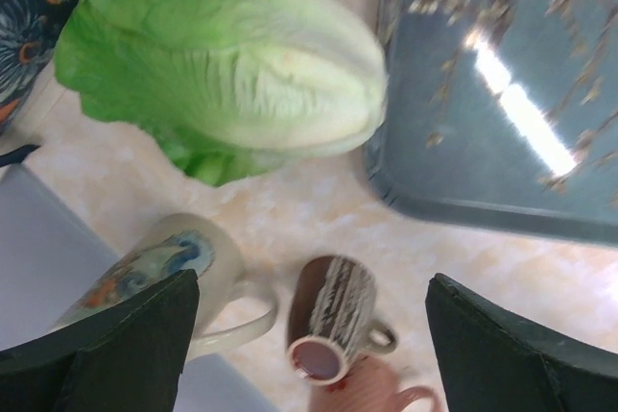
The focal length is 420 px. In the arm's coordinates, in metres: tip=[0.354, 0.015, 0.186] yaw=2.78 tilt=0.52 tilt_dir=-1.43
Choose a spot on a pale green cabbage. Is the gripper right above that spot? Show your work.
Pale green cabbage: at (246, 79)
Where the gripper would land: (366, 173)
Error right in the image ~ -0.054 m
Error up in the image ~ 0.064 m
Image right, in the arm's axes = (cos(yaw), sin(yaw)) = (cos(2.78), sin(2.78)) = (-0.935, 0.354)
Image up, in the arm's axes = (-sin(yaw), cos(yaw)) = (-0.354, -0.935)
Move = error right * image right + error up * image up = -0.054 * (-0.935, 0.354) + 0.064 * (-0.354, -0.935) = (0.028, -0.079) m
Target = tip + move = (0.354, 0.015) + (0.028, -0.079) = (0.382, -0.064) m
Distance to move = sqrt(0.028**2 + (-0.079)**2) = 0.084 m
Lined up (within 0.02 m)? 0.084 >= 0.02, so no
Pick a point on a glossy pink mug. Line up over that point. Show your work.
Glossy pink mug: at (359, 405)
Where the gripper would land: (366, 173)
Error right in the image ~ 0.010 m
Error up in the image ~ -0.181 m
Image right, in the arm's axes = (cos(yaw), sin(yaw)) = (cos(2.78), sin(2.78)) = (-0.935, 0.354)
Image up, in the arm's axes = (-sin(yaw), cos(yaw)) = (-0.354, -0.935)
Move = error right * image right + error up * image up = 0.010 * (-0.935, 0.354) + (-0.181) * (-0.354, -0.935) = (0.055, 0.173) m
Target = tip + move = (0.354, 0.015) + (0.055, 0.173) = (0.409, 0.188) m
Distance to move = sqrt(0.055**2 + 0.173**2) = 0.182 m
Already lined up (within 0.02 m)? 0.182 >= 0.02, so no
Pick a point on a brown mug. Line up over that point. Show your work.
Brown mug: at (336, 328)
Where the gripper would land: (366, 173)
Error right in the image ~ -0.007 m
Error up in the image ~ -0.091 m
Image right, in the arm's axes = (cos(yaw), sin(yaw)) = (cos(2.78), sin(2.78)) = (-0.935, 0.354)
Image up, in the arm's axes = (-sin(yaw), cos(yaw)) = (-0.354, -0.935)
Move = error right * image right + error up * image up = -0.007 * (-0.935, 0.354) + (-0.091) * (-0.354, -0.935) = (0.039, 0.083) m
Target = tip + move = (0.354, 0.015) + (0.039, 0.083) = (0.393, 0.098) m
Distance to move = sqrt(0.039**2 + 0.083**2) = 0.092 m
Already lined up (within 0.02 m)? 0.092 >= 0.02, so no
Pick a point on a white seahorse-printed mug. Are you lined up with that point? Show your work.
White seahorse-printed mug: at (186, 244)
Where the gripper would land: (366, 173)
Error right in the image ~ -0.130 m
Error up in the image ~ -0.060 m
Image right, in the arm's axes = (cos(yaw), sin(yaw)) = (cos(2.78), sin(2.78)) = (-0.935, 0.354)
Image up, in the arm's axes = (-sin(yaw), cos(yaw)) = (-0.354, -0.935)
Move = error right * image right + error up * image up = -0.130 * (-0.935, 0.354) + (-0.060) * (-0.354, -0.935) = (0.143, 0.010) m
Target = tip + move = (0.354, 0.015) + (0.143, 0.010) = (0.497, 0.025) m
Distance to move = sqrt(0.143**2 + 0.010**2) = 0.143 m
Lined up (within 0.02 m)? 0.143 >= 0.02, so no
